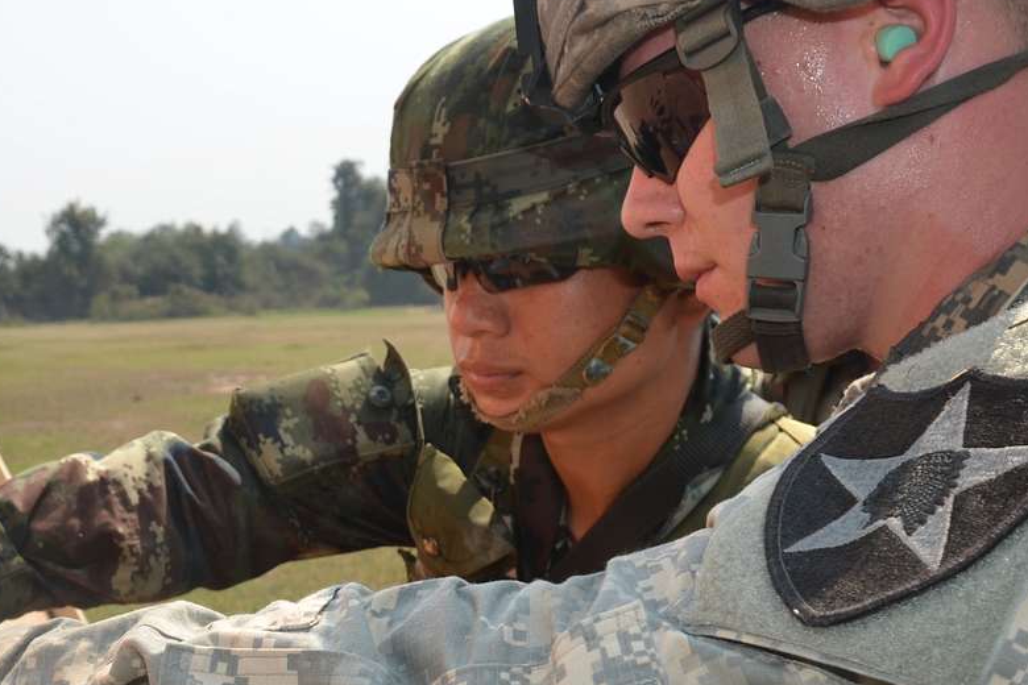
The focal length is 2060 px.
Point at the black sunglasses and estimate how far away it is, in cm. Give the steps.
Pixel: (663, 108)
Edges: (625, 157), (765, 0)
Apparent span = √((765 − 625)² + (157 − 0)²) = 210 px
Physical span ≈ 10.5 cm
Distance from the camera = focal length × physical span ÷ apparent span = 2060 × 10.5 ÷ 210 = 103.0 cm
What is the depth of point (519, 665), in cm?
87.2
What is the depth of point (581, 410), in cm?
145.1
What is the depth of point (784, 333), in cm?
101.8
